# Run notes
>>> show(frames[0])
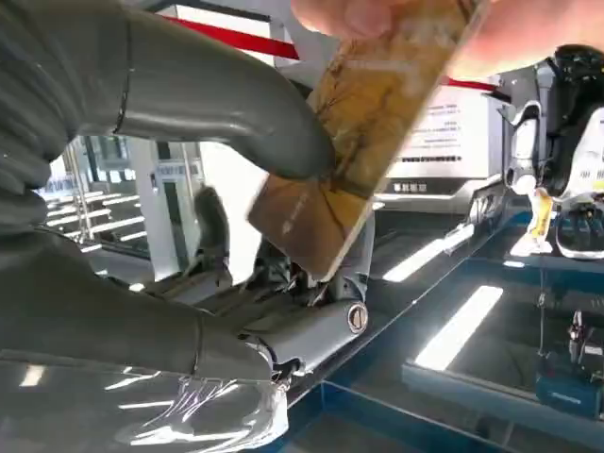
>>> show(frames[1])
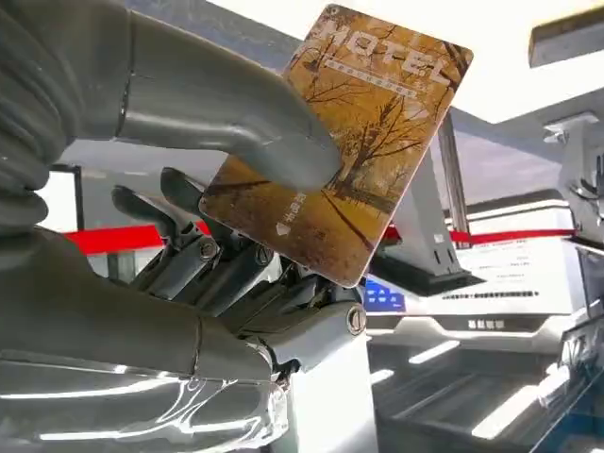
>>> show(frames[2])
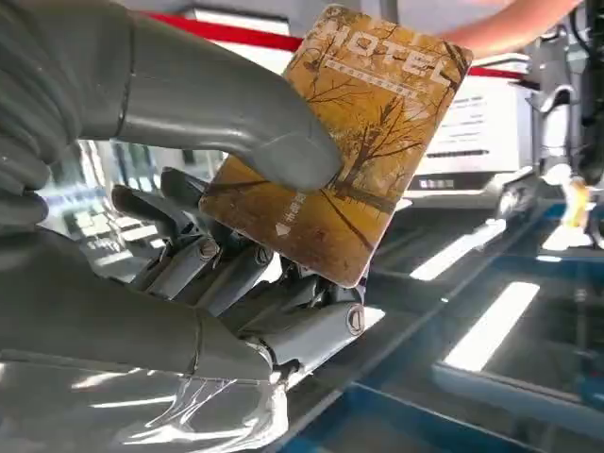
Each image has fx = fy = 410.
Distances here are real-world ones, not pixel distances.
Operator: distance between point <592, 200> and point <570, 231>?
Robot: Approximately 0.5 feet
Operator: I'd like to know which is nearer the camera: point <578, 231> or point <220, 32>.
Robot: Point <220, 32>
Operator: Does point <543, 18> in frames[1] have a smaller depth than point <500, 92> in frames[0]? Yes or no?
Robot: Yes
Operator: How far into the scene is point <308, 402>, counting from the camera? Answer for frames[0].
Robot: Approximately 7.7 feet
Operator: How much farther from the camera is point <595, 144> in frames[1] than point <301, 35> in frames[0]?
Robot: 6.5 feet
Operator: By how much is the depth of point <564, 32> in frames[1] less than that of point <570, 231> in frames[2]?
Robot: 4.5 feet
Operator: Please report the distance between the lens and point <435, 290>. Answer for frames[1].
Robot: Approximately 3.9 feet
